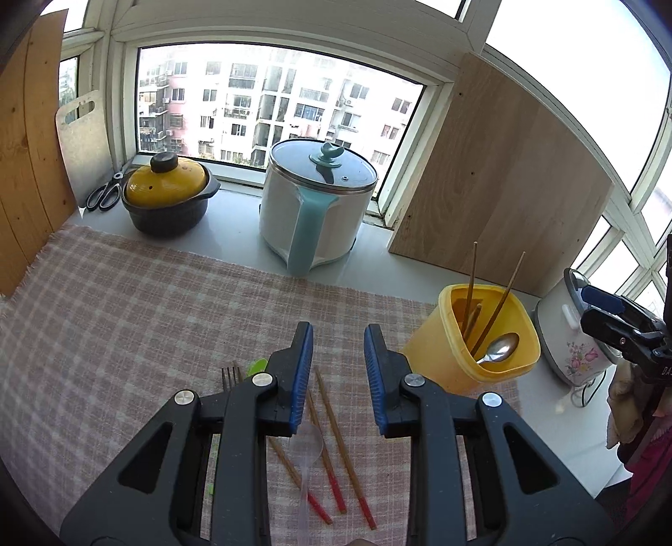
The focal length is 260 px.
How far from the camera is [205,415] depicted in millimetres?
62

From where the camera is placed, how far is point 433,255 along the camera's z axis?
1.654 feet

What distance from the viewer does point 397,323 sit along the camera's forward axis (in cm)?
38.4

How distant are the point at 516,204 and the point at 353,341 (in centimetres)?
41.9

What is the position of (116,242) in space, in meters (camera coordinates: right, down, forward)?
(-0.374, -0.038, 0.320)

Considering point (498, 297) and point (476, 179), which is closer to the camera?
point (498, 297)

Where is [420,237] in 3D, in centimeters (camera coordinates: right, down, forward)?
(16.2, -5.3, 48.2)

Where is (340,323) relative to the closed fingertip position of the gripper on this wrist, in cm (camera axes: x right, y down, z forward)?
(0.6, 4.6, 22.6)

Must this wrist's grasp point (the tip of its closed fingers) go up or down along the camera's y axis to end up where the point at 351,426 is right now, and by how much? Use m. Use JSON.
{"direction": "down", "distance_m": 0.152}

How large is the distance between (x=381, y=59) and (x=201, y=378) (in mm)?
537

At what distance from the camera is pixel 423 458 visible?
0.047m

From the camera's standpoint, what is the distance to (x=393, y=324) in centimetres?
38.0

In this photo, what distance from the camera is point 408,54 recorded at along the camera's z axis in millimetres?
303

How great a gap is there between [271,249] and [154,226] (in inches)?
7.89

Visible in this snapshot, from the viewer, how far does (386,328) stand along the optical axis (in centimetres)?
37.1

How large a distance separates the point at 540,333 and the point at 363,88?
63.4cm

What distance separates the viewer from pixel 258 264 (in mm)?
390

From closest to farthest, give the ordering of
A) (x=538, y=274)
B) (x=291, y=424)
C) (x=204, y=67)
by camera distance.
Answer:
(x=291, y=424) < (x=204, y=67) < (x=538, y=274)

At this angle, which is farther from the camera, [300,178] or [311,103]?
[311,103]

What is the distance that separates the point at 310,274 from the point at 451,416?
35.3 centimetres

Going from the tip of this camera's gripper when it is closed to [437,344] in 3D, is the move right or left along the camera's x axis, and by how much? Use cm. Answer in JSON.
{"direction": "right", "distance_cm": 10.2}

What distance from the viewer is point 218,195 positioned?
48.0 cm

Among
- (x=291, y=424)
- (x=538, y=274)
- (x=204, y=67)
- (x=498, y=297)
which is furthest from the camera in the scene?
(x=538, y=274)

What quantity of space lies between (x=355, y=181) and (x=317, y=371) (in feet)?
0.832

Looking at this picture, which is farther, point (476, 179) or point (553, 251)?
point (553, 251)

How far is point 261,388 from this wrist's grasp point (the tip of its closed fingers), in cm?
6.3

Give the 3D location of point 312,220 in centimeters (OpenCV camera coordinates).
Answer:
(-2.9, -5.3, 30.2)
